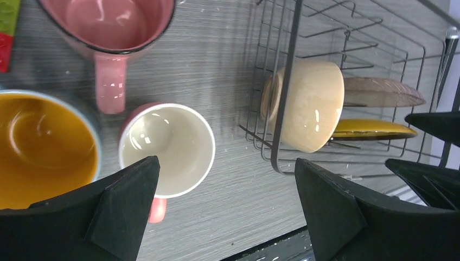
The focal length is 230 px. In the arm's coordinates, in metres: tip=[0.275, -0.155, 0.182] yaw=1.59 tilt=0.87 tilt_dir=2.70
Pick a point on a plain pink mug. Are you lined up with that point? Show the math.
Plain pink mug: at (110, 29)
Spot straight below the gripper: (165, 132)
Error right in the picture: about -0.056 m
Error up in the picture: about 0.114 m
Picture right, in the arm's axes = (cos(yaw), sin(yaw)) = (cos(1.59), sin(1.59)) = (-0.019, 1.000)
Picture up, in the arm's axes = (-sin(yaw), cos(yaw)) = (-1.000, -0.019)
Move = error right * picture right + error up * picture up = -0.056 * (-0.019, 1.000) + 0.114 * (-1.000, -0.019) = (-0.113, -0.058) m
Goal = tip + move = (0.275, -0.155) + (-0.113, -0.058) = (0.162, -0.213) m
Distance to move = sqrt((-0.113)^2 + (-0.058)^2) = 0.127 m
Lined up (within 0.02 m)? 0.127 >= 0.02, so no
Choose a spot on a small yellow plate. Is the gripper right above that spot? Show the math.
Small yellow plate: at (355, 129)
Spot straight below the gripper: (165, 132)
Error right in the picture: about 0.189 m
Error up in the picture: about 0.005 m
Picture right, in the arm's axes = (cos(yaw), sin(yaw)) = (cos(1.59), sin(1.59)) = (-0.019, 1.000)
Picture up, in the arm's axes = (-sin(yaw), cos(yaw)) = (-1.000, -0.019)
Move = error right * picture right + error up * picture up = 0.189 * (-0.019, 1.000) + 0.005 * (-1.000, -0.019) = (-0.009, 0.189) m
Goal = tip + move = (0.275, -0.155) + (-0.009, 0.189) = (0.266, 0.034) m
Distance to move = sqrt((-0.009)^2 + 0.189^2) = 0.189 m
Lined up (within 0.02 m)? 0.189 >= 0.02, so no
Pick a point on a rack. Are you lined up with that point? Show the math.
Rack: at (345, 32)
Spot straight below the gripper: (165, 132)
Error right in the picture: about 0.323 m
Error up in the picture: about 0.162 m
Picture right, in the arm's axes = (cos(yaw), sin(yaw)) = (cos(1.59), sin(1.59)) = (-0.019, 1.000)
Picture up, in the arm's axes = (-sin(yaw), cos(yaw)) = (-1.000, -0.019)
Move = error right * picture right + error up * picture up = 0.323 * (-0.019, 1.000) + 0.162 * (-1.000, -0.019) = (-0.168, 0.320) m
Goal = tip + move = (0.275, -0.155) + (-0.168, 0.320) = (0.107, 0.165) m
Distance to move = sqrt((-0.168)^2 + 0.320^2) = 0.361 m
Lined up (within 0.02 m)? 0.361 >= 0.02, so no
